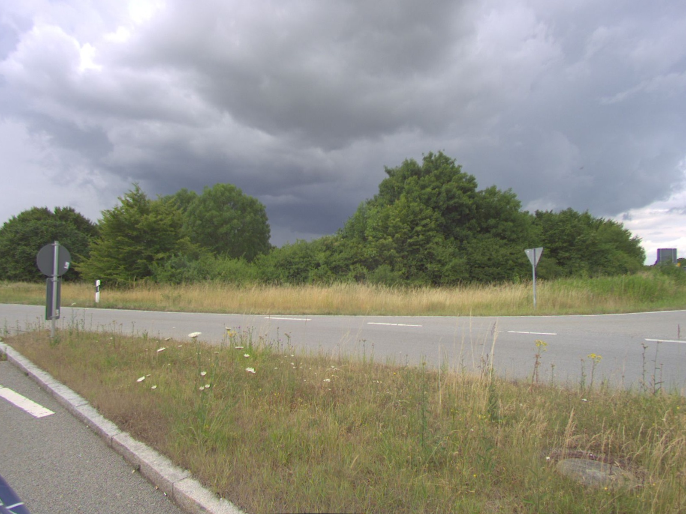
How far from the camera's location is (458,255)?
2822cm

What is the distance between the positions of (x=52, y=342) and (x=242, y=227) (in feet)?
88.6

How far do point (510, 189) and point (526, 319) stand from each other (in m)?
21.4

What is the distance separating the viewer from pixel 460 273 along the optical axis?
89.2 ft

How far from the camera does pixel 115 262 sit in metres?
25.6

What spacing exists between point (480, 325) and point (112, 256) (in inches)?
926

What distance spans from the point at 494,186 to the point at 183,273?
23.0m

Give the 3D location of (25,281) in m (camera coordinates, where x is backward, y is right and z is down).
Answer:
(-35.04, -27.11, 2.00)

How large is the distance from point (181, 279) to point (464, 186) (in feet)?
64.9

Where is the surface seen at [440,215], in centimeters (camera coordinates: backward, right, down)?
(-2899, 650, -268)

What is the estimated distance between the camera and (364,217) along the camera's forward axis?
28843 millimetres

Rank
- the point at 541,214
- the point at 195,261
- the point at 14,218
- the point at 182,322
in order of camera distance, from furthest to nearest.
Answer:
the point at 14,218 > the point at 541,214 > the point at 195,261 > the point at 182,322

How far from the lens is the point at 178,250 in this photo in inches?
1035

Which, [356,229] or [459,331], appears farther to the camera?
[356,229]

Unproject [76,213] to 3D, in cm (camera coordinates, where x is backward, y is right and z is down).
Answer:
(-4740, -3056, -485)

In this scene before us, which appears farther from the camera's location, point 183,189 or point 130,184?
point 183,189

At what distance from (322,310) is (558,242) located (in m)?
25.9

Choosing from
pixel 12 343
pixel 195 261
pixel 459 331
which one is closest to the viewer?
pixel 12 343

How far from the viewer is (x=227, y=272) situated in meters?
25.7

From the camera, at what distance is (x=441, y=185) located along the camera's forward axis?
30619 millimetres

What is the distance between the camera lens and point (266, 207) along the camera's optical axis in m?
34.5

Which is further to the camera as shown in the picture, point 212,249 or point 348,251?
point 212,249

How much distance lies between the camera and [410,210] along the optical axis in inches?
1144
